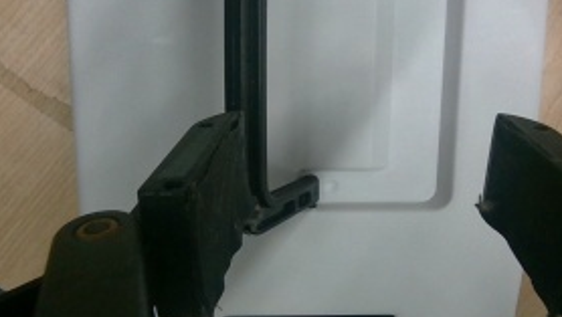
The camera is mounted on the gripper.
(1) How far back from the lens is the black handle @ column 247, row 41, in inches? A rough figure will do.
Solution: Roughly 5 in.
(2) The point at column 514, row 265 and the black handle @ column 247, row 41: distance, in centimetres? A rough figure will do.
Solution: I get 14 cm.
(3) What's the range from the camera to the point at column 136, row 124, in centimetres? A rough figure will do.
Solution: Approximately 17 cm.
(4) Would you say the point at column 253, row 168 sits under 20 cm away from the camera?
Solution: Yes.
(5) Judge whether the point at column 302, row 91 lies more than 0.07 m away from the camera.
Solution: Yes.
